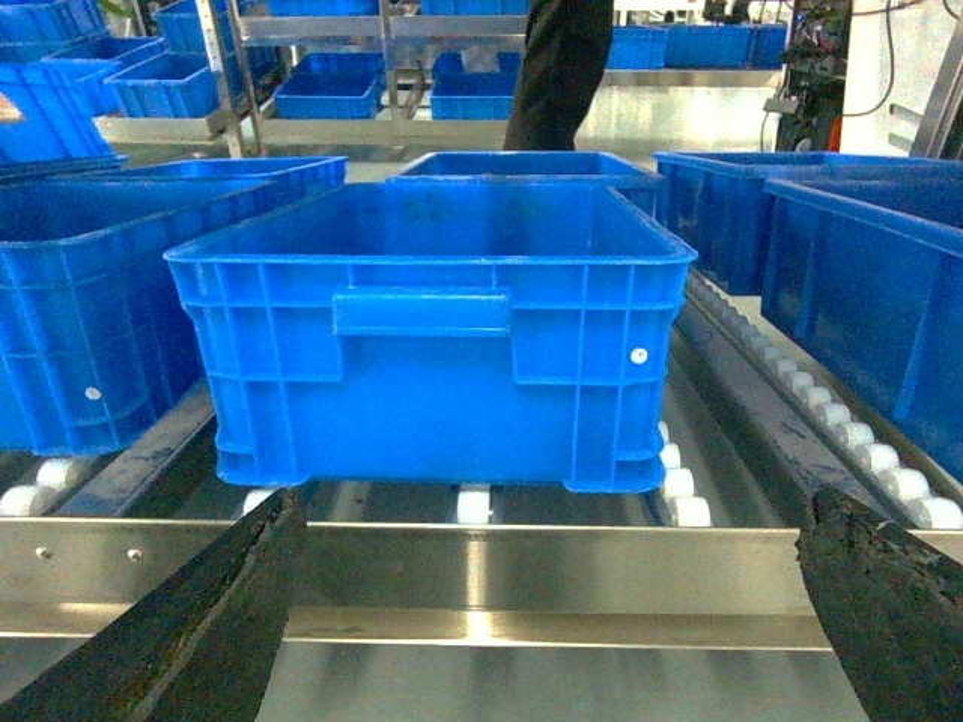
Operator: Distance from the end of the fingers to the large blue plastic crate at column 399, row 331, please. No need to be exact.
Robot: I'd put it at 10 inches.
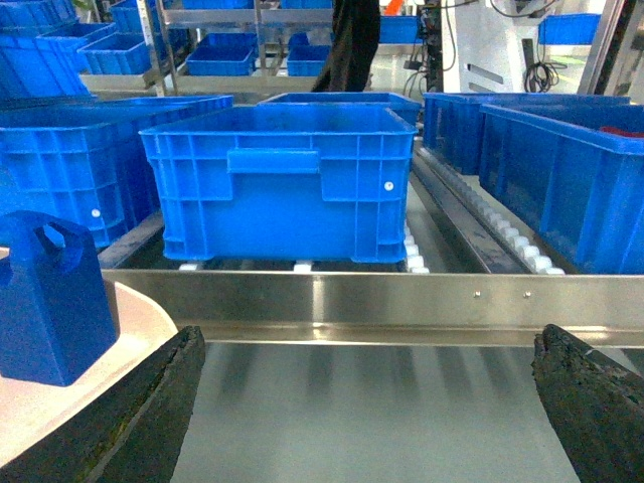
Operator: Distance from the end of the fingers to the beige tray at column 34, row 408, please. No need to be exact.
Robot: I'd put it at 8 inches.
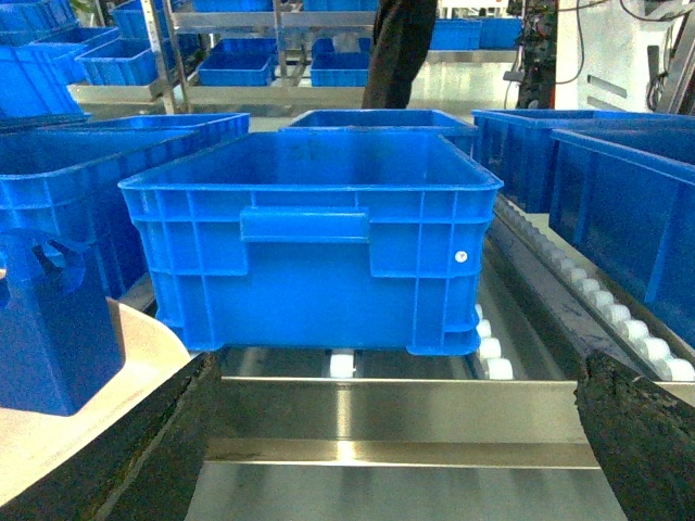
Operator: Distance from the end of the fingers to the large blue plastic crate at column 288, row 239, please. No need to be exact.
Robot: I'd put it at 10 inches.
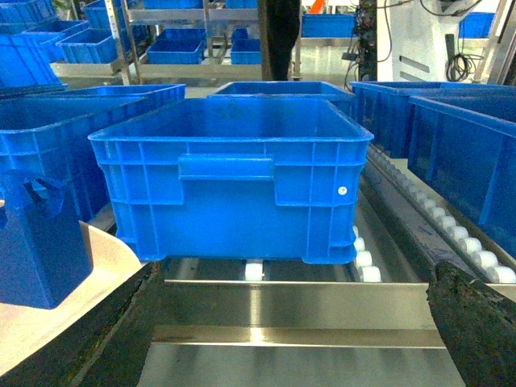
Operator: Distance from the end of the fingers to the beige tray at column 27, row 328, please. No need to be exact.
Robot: I'd put it at 9 inches.
